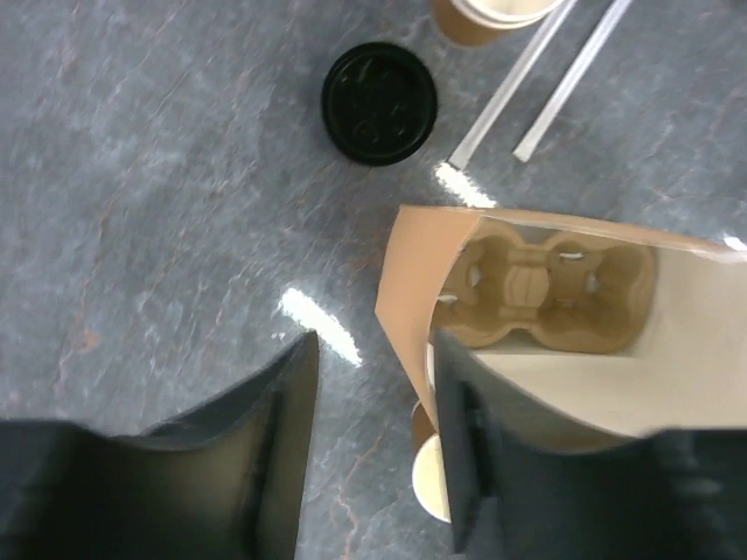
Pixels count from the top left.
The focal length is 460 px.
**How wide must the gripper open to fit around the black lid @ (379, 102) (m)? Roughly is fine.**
0.09 m

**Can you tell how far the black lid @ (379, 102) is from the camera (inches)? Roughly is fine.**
14 in

